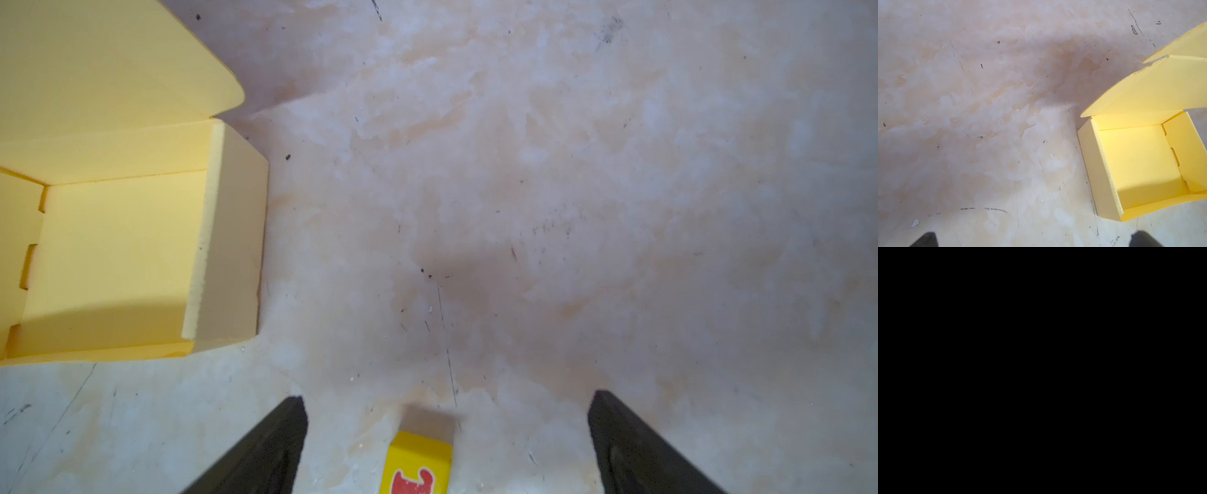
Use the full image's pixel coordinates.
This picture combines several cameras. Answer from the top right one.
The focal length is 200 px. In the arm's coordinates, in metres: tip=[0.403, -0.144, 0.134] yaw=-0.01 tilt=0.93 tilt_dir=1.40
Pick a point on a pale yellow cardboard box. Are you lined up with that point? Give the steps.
Pale yellow cardboard box: at (1143, 163)
Where the gripper would land if lowered vertically: (1007, 239)
Gap right in the image ≈ 0.184 m
Gap up in the image ≈ 0.085 m
Image right, in the arm's axes = (cos(yaw), sin(yaw)) = (cos(-0.01), sin(-0.01)) = (1.000, -0.010)
Image up, in the arm's axes = (-sin(yaw), cos(yaw)) = (0.010, 1.000)
Move = gap right · image right + gap up · image up = 0.184 · (1.000, -0.010) + 0.085 · (0.010, 1.000) = (0.185, 0.083) m
Target = tip + move = (0.403, -0.144) + (0.185, 0.083) = (0.588, -0.061) m
Distance to move = √(0.185² + 0.083²) = 0.203 m
Lined up (within 0.02 m)? 0.203 ≥ 0.02, so no
